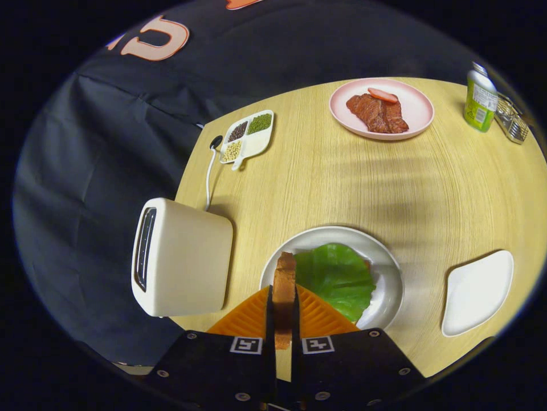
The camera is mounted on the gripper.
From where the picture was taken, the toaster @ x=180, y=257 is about 25 cm away.
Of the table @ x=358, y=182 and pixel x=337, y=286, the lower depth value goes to pixel x=337, y=286.
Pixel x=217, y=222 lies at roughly 32 cm from the camera.
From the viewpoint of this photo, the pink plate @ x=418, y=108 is 23 cm away.
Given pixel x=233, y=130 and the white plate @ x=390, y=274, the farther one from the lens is pixel x=233, y=130.
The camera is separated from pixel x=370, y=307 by 19 cm.
